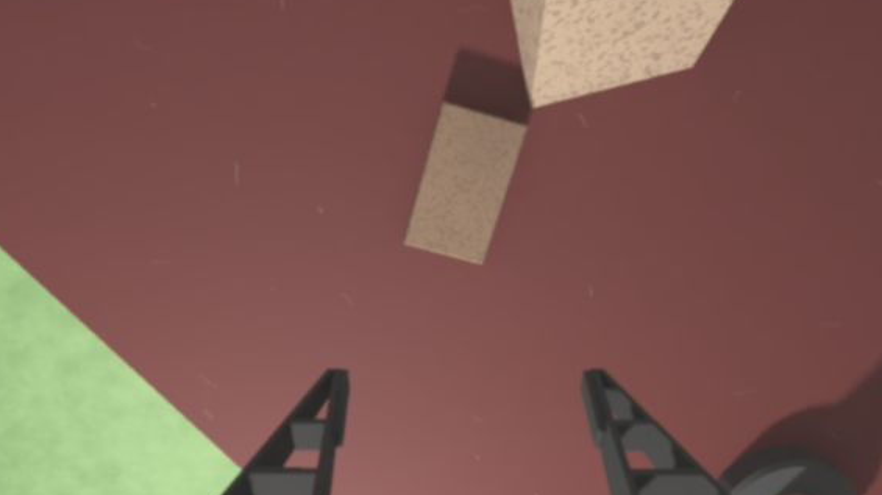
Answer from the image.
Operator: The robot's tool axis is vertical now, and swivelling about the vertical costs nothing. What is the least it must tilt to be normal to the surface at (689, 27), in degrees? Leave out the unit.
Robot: 60
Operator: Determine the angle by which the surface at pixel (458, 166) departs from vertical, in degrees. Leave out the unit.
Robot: 90
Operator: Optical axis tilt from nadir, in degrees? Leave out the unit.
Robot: 16
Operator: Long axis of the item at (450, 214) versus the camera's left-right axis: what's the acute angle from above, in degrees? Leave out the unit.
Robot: 74
